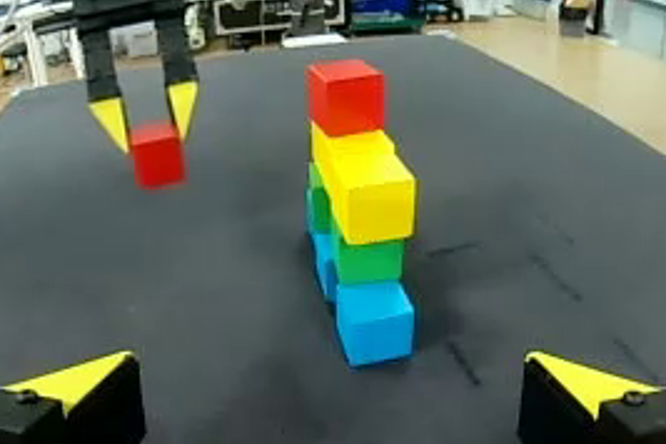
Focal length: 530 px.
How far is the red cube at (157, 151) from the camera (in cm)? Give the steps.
Real size ≈ 4.0 cm
Endpoints: (157, 123), (157, 188)
Size in pixels = 188 - 123 = 65 px
Distance from the camera = focal length × real size / size in pixels = 530 × 4.0 / 65 = 32.6 cm
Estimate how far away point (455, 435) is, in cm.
20.1
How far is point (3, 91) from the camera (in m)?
3.12
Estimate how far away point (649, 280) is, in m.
0.28
